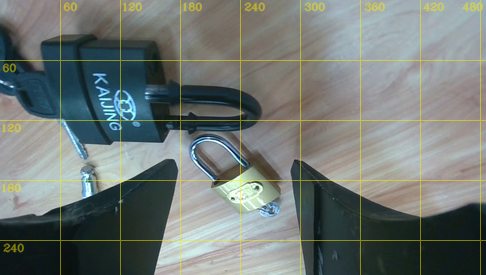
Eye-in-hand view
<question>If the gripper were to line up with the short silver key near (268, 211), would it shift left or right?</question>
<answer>Right, as far as I can tell.</answer>
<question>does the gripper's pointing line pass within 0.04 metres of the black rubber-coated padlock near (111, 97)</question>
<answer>no</answer>
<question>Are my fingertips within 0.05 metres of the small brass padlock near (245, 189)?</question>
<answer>yes</answer>
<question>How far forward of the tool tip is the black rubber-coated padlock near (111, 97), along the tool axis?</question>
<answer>Approximately 0.008 metres.</answer>
